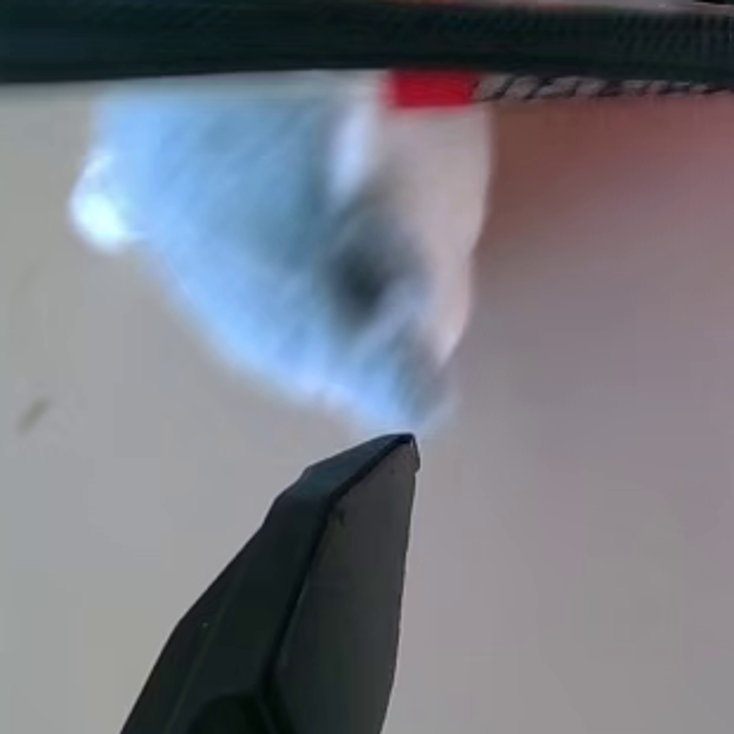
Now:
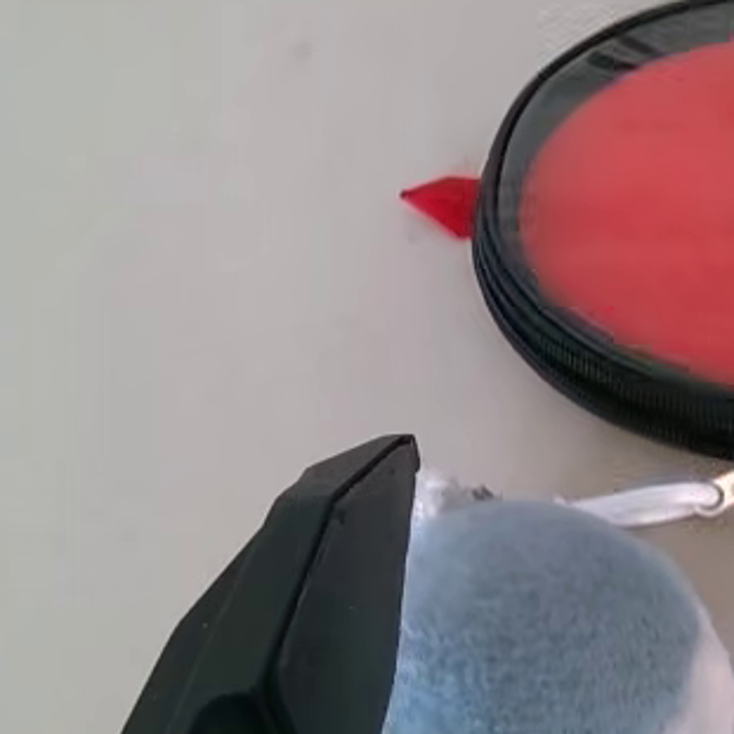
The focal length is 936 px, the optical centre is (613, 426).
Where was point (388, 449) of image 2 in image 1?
on the gripper
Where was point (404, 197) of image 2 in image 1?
out of view
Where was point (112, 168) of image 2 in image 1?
out of view
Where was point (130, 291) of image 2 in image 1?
out of view
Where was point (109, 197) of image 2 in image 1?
out of view
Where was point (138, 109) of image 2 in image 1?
out of view
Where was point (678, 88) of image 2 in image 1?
out of view
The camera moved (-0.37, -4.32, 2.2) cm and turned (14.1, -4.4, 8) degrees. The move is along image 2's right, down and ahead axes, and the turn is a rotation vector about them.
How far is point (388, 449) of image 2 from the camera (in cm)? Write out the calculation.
Same point in image 1: it moves with the camera, so can't triangulate
Estimated depth ≈ 11.7 cm
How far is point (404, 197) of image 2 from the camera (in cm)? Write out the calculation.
Same point in image 1: out of view, so can't triangulate
Estimated depth ≈ 28.0 cm
